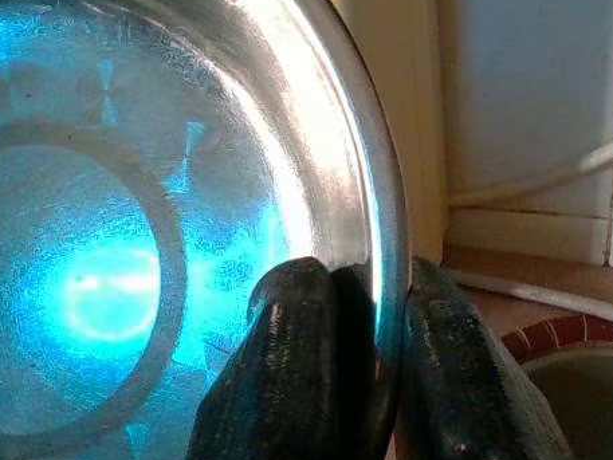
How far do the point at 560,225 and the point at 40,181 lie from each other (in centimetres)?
35.3

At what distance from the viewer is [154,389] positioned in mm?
121

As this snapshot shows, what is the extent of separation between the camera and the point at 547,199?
1.252 feet

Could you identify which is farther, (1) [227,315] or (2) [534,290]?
(2) [534,290]

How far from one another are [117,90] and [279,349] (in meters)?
0.085

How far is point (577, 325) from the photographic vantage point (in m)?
0.311

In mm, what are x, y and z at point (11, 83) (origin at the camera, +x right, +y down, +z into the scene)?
(-70, -35, 132)

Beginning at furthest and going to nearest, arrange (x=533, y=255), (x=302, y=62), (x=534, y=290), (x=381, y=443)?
(x=533, y=255)
(x=534, y=290)
(x=302, y=62)
(x=381, y=443)

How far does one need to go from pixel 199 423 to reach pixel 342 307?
0.032 m

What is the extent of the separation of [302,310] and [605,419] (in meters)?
0.301

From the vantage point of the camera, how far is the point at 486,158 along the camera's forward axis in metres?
0.402

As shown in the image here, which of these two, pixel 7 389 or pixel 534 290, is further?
pixel 534 290

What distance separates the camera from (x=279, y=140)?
112 millimetres

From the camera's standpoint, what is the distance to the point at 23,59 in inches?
5.14

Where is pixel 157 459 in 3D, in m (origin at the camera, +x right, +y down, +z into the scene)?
(-0.032, 0.050, 0.115)

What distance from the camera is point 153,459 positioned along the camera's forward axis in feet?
0.380

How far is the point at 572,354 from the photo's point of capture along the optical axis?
0.299m

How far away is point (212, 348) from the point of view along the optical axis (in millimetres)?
118

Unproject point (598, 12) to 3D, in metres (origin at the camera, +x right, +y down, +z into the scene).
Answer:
(0.185, -0.137, 0.332)

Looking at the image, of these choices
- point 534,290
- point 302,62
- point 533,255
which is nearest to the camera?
point 302,62

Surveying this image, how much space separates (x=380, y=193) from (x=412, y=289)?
0.051ft

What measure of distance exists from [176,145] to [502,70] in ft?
1.047

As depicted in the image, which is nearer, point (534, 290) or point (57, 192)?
point (57, 192)
